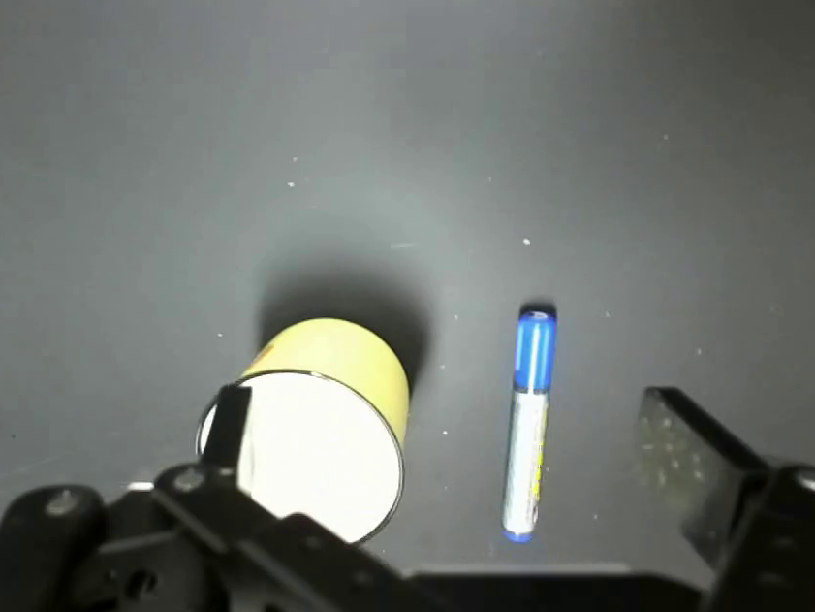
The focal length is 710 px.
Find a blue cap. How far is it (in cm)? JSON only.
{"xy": [534, 328], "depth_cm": 35.9}
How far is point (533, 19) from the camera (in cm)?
31.4
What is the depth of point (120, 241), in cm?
39.3
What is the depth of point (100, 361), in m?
0.424
